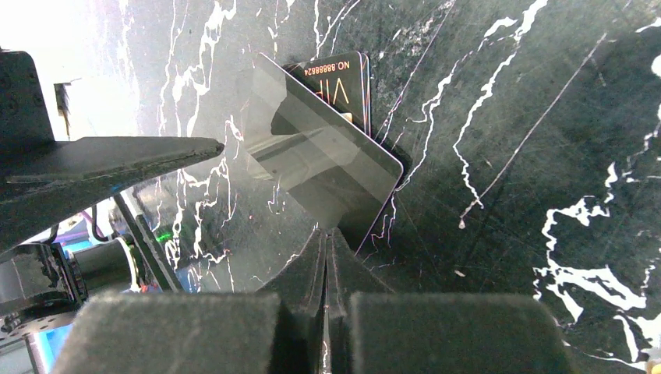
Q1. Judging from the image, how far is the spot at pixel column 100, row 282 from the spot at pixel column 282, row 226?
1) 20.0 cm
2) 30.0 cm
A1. 2)

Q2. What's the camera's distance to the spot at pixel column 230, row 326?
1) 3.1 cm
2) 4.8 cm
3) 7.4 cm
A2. 1)

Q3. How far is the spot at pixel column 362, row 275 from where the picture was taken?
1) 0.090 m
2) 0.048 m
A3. 1)

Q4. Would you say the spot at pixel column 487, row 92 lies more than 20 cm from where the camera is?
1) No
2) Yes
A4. 1)

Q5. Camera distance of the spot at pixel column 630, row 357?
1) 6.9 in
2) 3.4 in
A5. 2)

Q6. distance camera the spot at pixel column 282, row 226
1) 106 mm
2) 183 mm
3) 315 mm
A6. 2)

